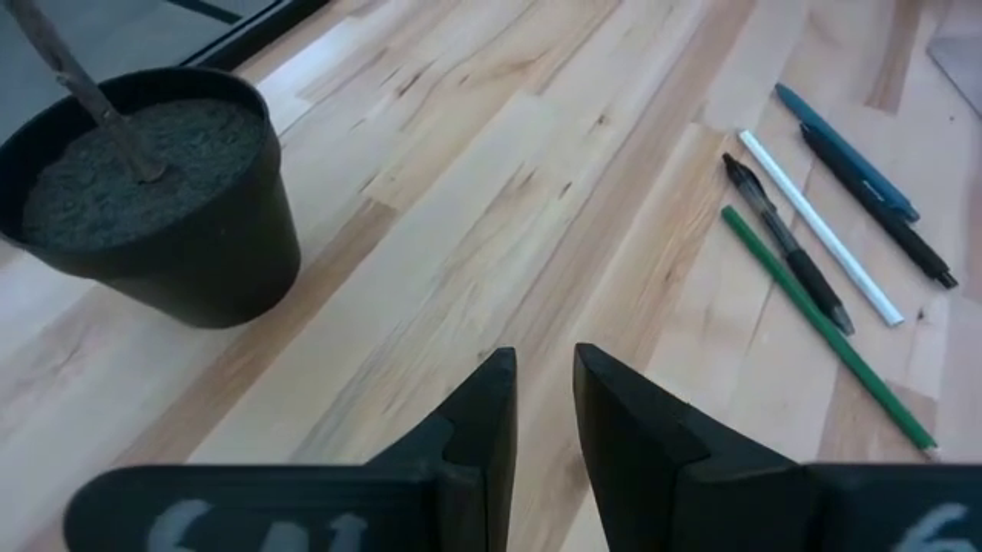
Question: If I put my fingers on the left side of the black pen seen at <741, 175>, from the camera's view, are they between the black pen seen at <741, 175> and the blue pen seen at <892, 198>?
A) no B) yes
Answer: A

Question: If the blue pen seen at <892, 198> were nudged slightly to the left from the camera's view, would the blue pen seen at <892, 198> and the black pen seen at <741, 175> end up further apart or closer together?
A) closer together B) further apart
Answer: A

